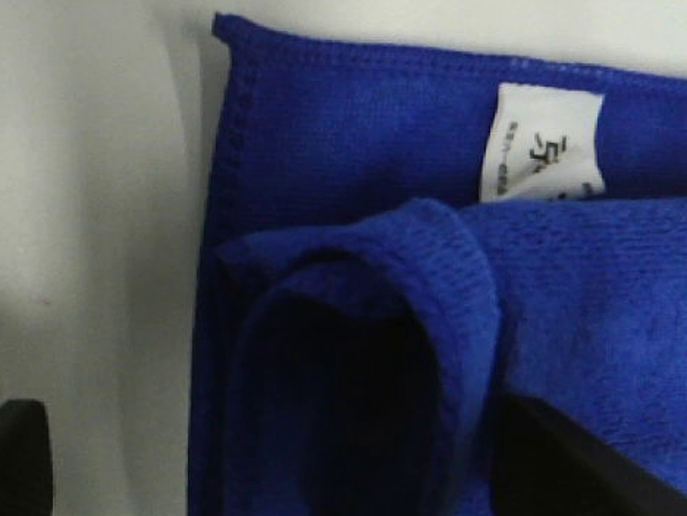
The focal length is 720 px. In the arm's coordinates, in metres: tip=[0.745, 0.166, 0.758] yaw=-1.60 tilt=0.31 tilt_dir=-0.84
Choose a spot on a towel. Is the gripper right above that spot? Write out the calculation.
Towel: pixel (300, 374)
Spot straight below the gripper: (272, 451)
Error right in the picture ≈ 0.003 m
Error up in the picture ≈ 0.014 m
Picture right, in the arm's axes = (cos(yaw), sin(yaw)) = (cos(-1.60), sin(-1.60)) = (-0.029, -1.000)
Picture up, in the arm's axes = (-sin(yaw), cos(yaw)) = (1.000, -0.029)
Move = error right × picture right + error up × picture up = 0.003 × (-0.029, -1.000) + 0.014 × (1.000, -0.029) = (0.014, -0.003) m
New position = tip + move = (0.745, 0.166) + (0.014, -0.003) = (0.759, 0.163) m
Length of the move = √(0.014² + (-0.003)²) = 0.014 m
Lined up (within 0.02 m)? 0.014 < 0.02, so yes
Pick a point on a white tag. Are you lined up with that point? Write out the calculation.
White tag: pixel (542, 141)
Spot straight below the gripper: (272, 451)
Error right in the picture ≈ 0.063 m
Error up in the picture ≈ 0.052 m
Picture right, in the arm's axes = (cos(yaw), sin(yaw)) = (cos(-1.60), sin(-1.60)) = (-0.029, -1.000)
Picture up, in the arm's axes = (-sin(yaw), cos(yaw)) = (1.000, -0.029)
Move = error right × picture right + error up × picture up = 0.063 × (-0.029, -1.000) + 0.052 × (1.000, -0.029) = (0.050, -0.065) m
New position = tip + move = (0.745, 0.166) + (0.050, -0.065) = (0.795, 0.101) m
Length of the move = √(0.050² + (-0.065)²) = 0.082 m
Lined up (within 0.02 m)? 0.082 ≥ 0.02, so no
